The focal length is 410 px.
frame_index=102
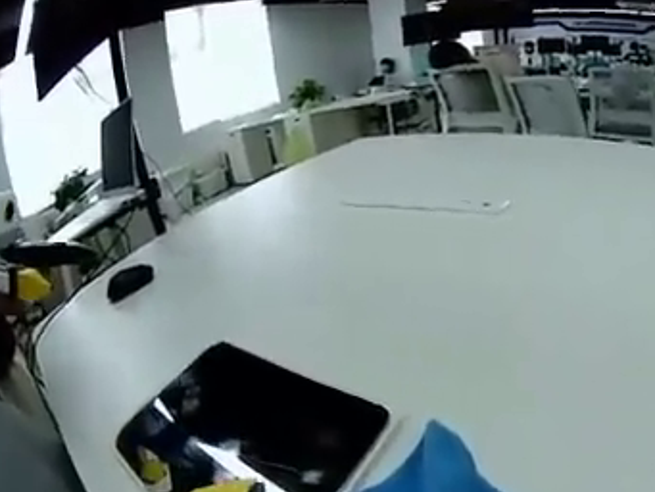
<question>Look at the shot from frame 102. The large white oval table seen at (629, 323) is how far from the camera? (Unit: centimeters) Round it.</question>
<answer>26 cm.</answer>
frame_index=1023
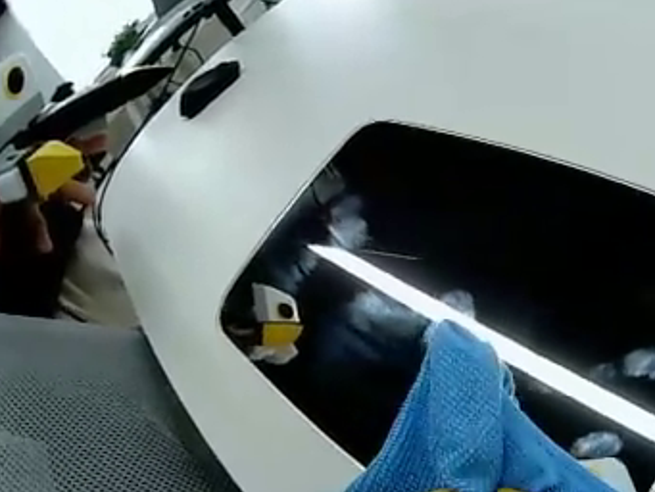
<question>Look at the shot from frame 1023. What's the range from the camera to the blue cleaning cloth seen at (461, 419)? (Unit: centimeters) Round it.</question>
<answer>10 cm.</answer>
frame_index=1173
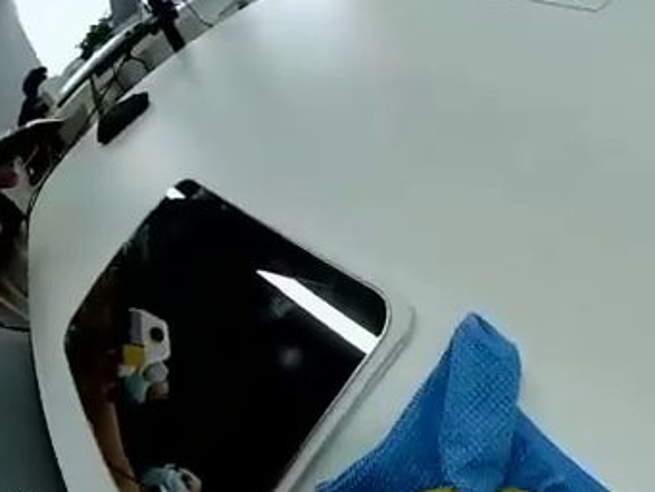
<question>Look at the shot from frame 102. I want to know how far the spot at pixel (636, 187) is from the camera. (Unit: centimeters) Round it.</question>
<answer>54 cm.</answer>
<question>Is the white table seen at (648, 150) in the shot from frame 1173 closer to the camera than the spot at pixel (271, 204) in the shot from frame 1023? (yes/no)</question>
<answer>Yes.</answer>
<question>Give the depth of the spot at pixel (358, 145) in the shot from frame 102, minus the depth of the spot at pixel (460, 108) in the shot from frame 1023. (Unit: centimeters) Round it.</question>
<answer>112 cm.</answer>
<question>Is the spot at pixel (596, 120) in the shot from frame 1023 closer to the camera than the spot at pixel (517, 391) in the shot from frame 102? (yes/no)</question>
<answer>Yes.</answer>
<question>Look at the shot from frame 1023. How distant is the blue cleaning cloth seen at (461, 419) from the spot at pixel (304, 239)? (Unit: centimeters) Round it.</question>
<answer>15 cm.</answer>
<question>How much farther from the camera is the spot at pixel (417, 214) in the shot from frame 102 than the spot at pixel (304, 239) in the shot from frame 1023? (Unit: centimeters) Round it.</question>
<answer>38 cm.</answer>
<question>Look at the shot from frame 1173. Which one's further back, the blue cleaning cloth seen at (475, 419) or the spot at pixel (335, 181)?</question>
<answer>The spot at pixel (335, 181).</answer>
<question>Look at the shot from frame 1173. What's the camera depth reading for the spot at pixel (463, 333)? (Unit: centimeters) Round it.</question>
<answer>11 cm.</answer>
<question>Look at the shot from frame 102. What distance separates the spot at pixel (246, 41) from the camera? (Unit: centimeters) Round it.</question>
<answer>510 cm.</answer>
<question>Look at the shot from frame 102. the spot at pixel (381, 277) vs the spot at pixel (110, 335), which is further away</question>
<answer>The spot at pixel (110, 335).</answer>
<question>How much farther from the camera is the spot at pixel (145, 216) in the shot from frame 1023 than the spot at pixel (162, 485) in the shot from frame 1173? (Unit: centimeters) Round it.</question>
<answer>27 cm.</answer>
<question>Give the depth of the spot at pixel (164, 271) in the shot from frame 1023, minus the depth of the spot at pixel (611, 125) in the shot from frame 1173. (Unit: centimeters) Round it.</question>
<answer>14 cm.</answer>
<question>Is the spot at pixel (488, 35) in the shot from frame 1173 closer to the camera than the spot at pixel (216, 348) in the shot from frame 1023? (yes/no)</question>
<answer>No.</answer>
